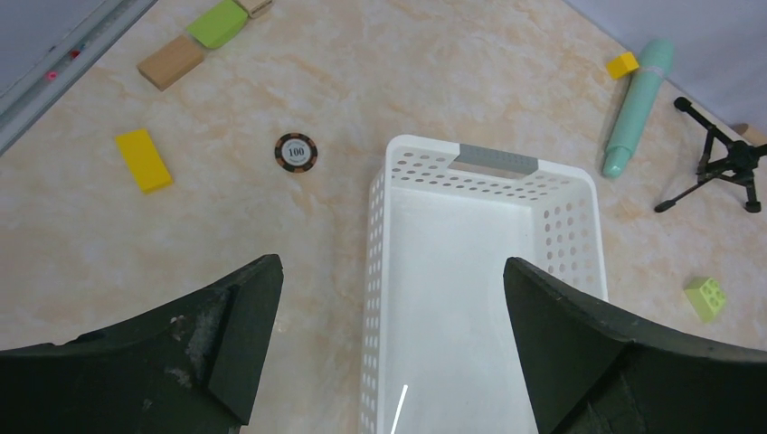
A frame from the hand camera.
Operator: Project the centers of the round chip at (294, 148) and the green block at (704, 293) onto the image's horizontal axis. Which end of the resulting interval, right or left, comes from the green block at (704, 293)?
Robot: right
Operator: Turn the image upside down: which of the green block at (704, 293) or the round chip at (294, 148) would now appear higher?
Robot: the green block
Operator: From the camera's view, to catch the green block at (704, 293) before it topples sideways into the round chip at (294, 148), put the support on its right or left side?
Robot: left
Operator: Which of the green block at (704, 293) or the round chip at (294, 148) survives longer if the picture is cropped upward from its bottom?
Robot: the round chip
